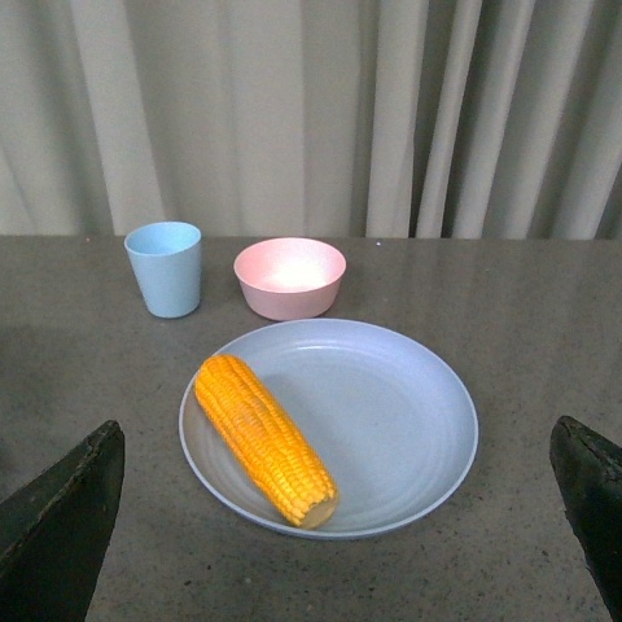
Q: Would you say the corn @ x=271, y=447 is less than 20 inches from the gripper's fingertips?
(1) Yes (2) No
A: 1
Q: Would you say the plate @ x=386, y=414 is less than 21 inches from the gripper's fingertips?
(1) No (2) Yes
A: 2
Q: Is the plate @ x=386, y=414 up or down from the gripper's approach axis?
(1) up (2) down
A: 2
